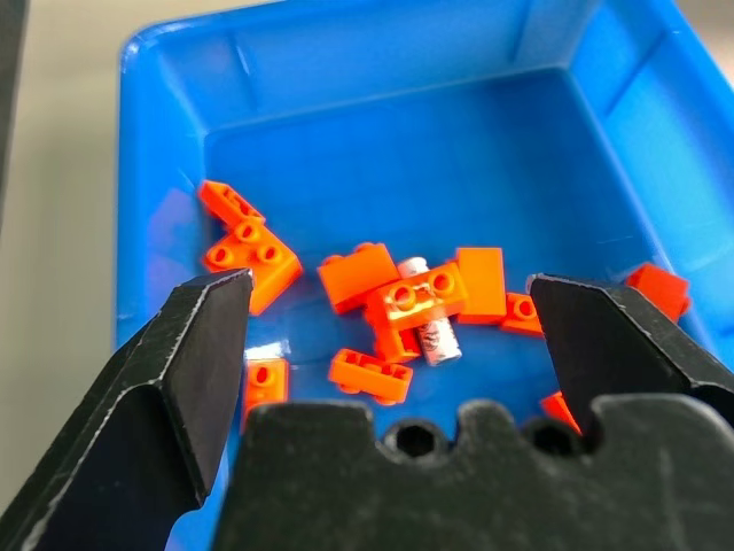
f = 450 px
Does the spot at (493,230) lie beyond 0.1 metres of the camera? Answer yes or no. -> Yes.
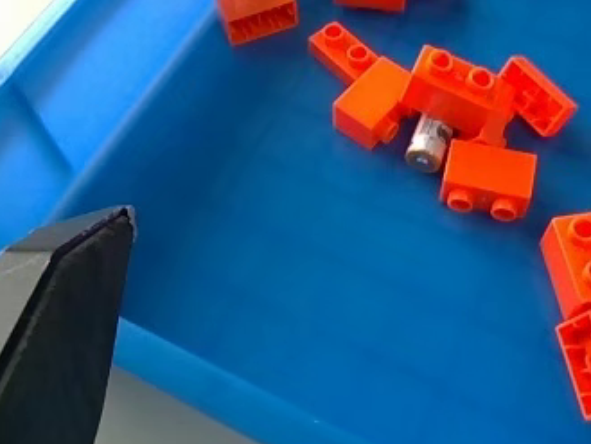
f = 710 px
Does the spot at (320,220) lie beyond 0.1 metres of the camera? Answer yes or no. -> Yes.
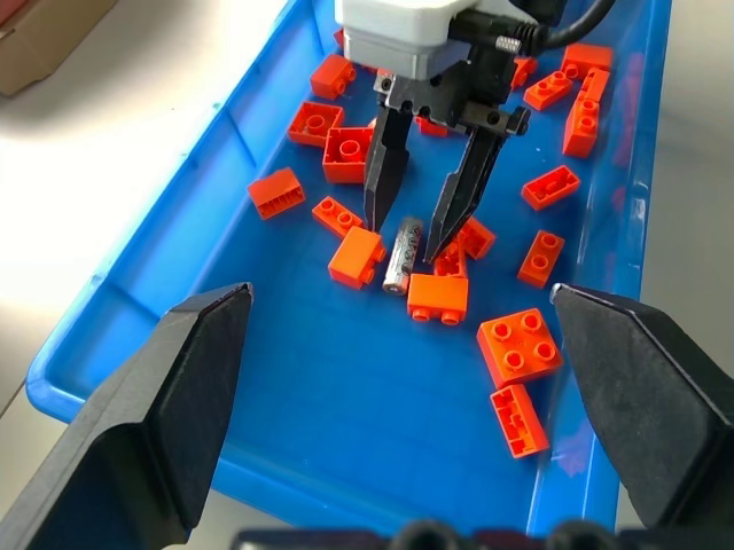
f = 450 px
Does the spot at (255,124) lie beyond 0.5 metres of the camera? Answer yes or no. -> No.
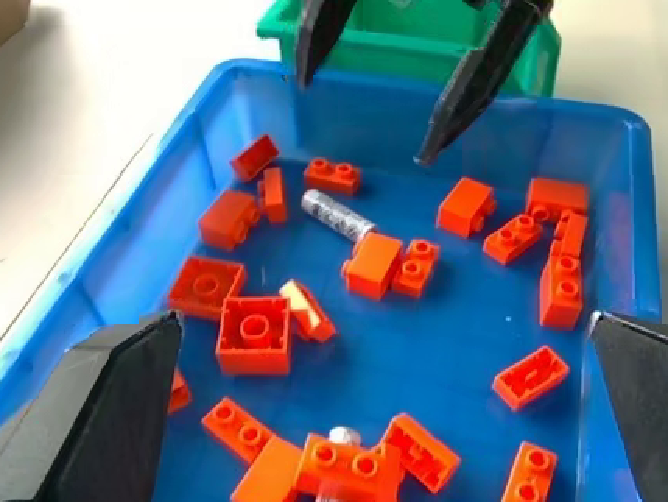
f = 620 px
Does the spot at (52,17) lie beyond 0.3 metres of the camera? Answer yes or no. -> Yes.
